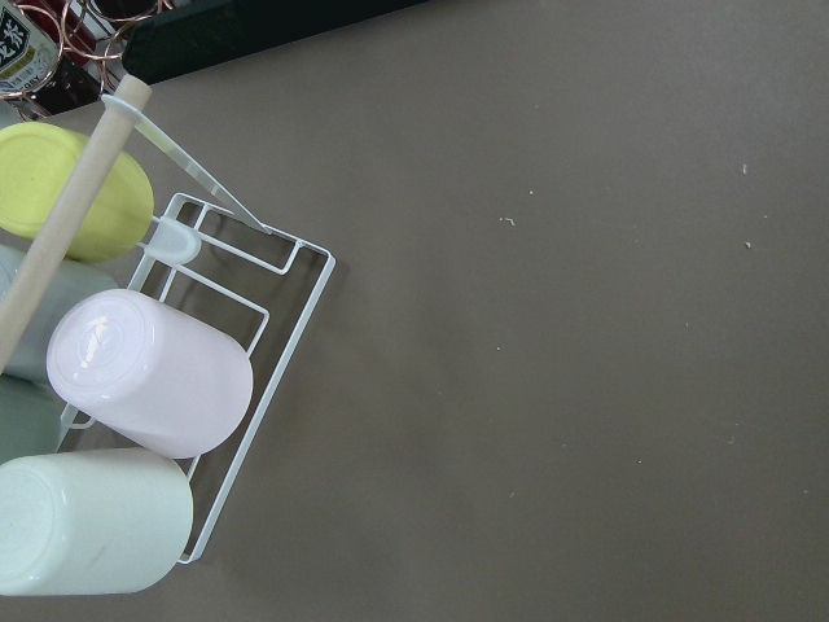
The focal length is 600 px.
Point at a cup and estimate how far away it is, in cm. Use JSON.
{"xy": [145, 368], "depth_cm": 26.7}
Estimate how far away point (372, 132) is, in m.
0.45
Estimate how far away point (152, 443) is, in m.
0.31
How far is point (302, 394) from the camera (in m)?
0.42
